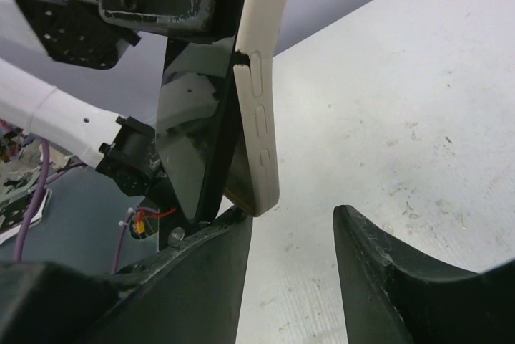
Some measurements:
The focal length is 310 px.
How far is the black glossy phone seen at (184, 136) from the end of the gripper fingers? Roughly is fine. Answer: Around 6 centimeters
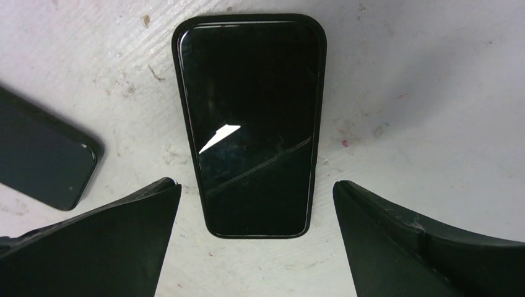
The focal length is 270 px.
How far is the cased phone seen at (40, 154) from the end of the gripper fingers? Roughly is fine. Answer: Around 14 centimeters
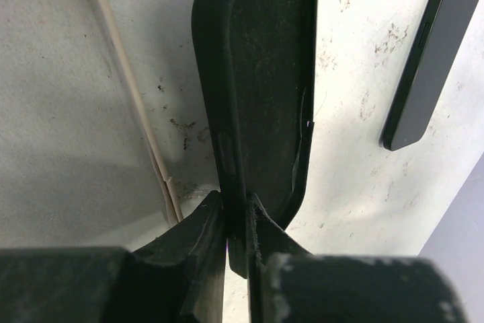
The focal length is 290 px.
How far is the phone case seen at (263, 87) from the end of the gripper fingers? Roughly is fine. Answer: Around 6 centimeters
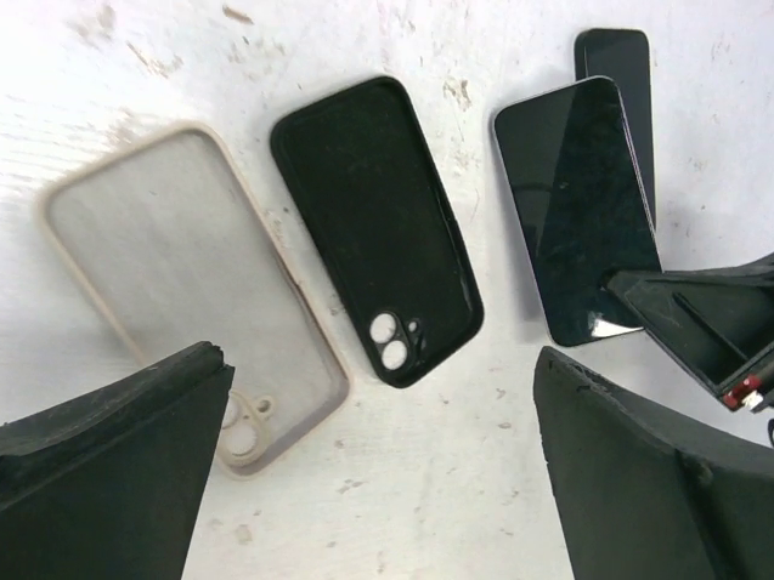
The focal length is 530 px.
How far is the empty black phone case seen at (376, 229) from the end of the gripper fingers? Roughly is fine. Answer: Around 13 centimeters
